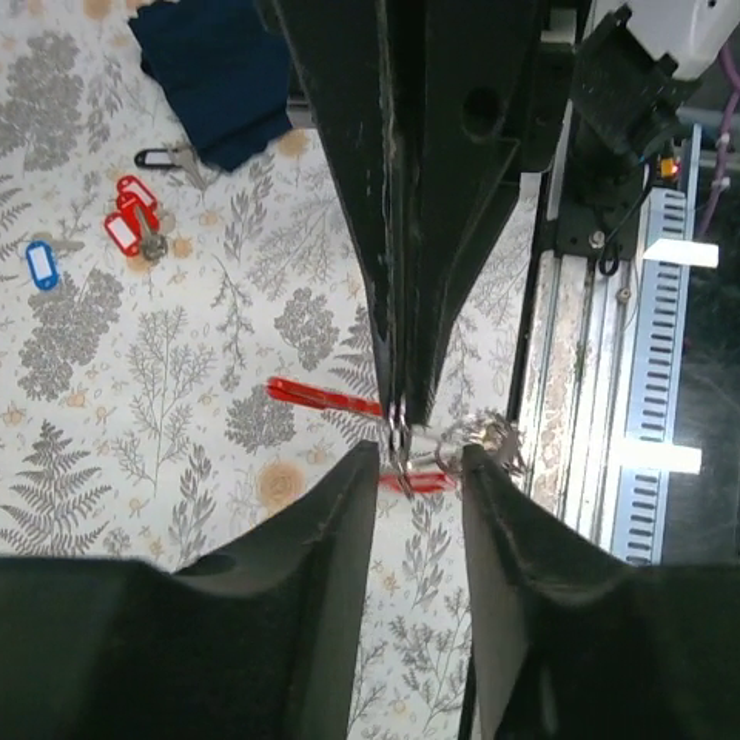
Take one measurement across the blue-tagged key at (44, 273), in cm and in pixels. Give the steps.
Actual span ≈ 5.0 cm
Endpoints: (36, 241), (49, 291)
Apparent span = √((49 − 36)² + (291 − 241)²) = 52 px
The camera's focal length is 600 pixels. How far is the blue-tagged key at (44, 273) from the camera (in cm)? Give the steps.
Depth = focal length × actual span ÷ apparent span = 600 × 5.0 ÷ 52 = 57.7 cm
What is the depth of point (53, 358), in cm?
54.1
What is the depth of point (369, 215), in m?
0.131
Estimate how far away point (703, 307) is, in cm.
51.9
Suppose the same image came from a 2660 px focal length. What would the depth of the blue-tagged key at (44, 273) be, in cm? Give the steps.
Depth = focal length × actual span ÷ apparent span = 2660 × 5.0 ÷ 52 = 255.8 cm
